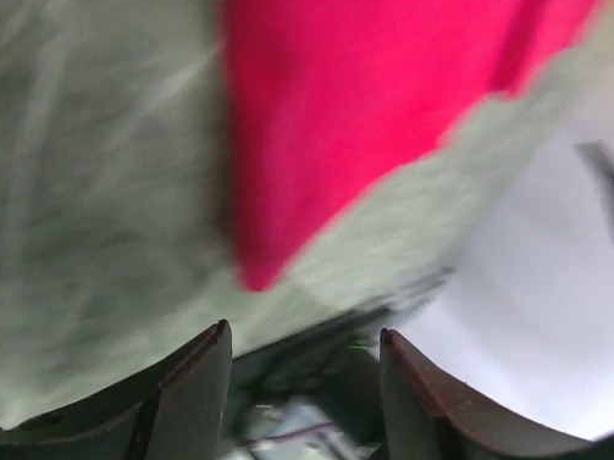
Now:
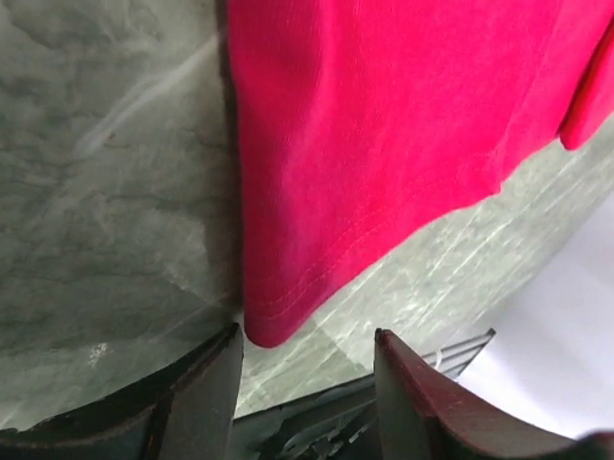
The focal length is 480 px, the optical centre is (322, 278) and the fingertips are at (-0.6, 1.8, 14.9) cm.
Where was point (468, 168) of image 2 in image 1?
[411, 126]
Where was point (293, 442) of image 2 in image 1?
[274, 378]
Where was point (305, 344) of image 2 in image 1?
[280, 290]
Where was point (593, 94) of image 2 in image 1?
[520, 51]
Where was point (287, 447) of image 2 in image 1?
[269, 383]
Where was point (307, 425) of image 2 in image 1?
[285, 362]
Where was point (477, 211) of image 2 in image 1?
[425, 161]
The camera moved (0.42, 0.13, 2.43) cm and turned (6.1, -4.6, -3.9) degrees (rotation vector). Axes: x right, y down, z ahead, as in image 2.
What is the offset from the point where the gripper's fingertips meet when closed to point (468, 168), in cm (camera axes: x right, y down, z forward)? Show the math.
Match in image 1: (411, 126)
Lens distortion: small
Without the rotation = (411, 126) rotated by (-6.1, 4.6, 3.9) degrees = (457, 186)
Disparity in y = 186 - 168 = 18 px
Pixels from centre = 186 - 278 = -92 px
Depth = (focal length * move down - pixels from centre * move ahead) / disparity = (480 * 0.13 - (-92) * 2.43) / 18 = (62.4 - (-223.56)) / 18 = 285.96 / 18 = 15.9 cm
Right of the camera = (x - centre x) * depth / focal length = (468 - 322) * 15.9 / 480 = 4.8 cm
Down from the camera = (y - centre y) * depth / focal length = (168 - 278) * 15.9 / 480 = -3.6 cm
Offset = (right, down, depth) - fingertips = (4.8, -3.6, 15.9) - (-0.6, 1.8, 14.9) = (5.4, -5.4, 1.0) cm
Between the fingers? no
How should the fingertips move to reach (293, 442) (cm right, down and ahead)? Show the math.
Match in image 1: (274, 378)
Lens distortion: small, but there's too little parallax to triangulate reliably
Depth: about 25.2 cm
Right of the camera = (x - centre x) * depth / focal length = (293 - 322) * 25.2 / 480 = -1.5 cm
Down from the camera = (y - centre y) * depth / focal length = (442 - 278) * 25.2 / 480 = 8.6 cm
Offset = (right, down, depth) - fingertips = (-1.5, 8.6, 25.2) - (-0.6, 1.8, 14.9) = (-0.9, 6.8, 10.3) cm
Between the fingers? no
